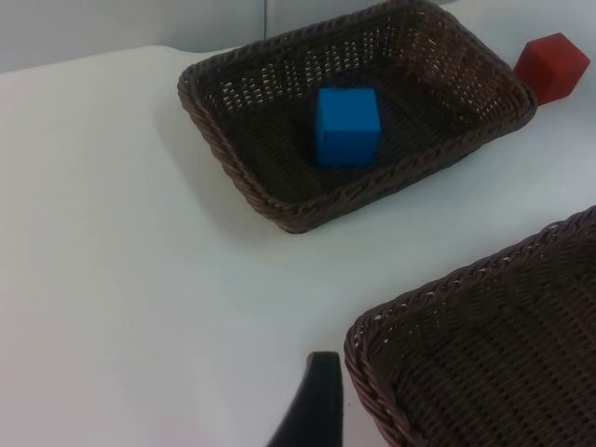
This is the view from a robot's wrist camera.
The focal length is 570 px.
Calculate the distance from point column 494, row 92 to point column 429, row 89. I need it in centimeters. About 7.2 centimeters, straight-line.
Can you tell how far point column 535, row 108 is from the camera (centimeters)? Approximately 52.1 centimeters.
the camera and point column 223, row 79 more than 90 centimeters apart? nope
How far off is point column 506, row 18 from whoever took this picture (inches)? I'd say 28.0 inches.
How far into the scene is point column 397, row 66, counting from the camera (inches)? Close to 24.3 inches.
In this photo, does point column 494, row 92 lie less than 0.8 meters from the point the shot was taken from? yep
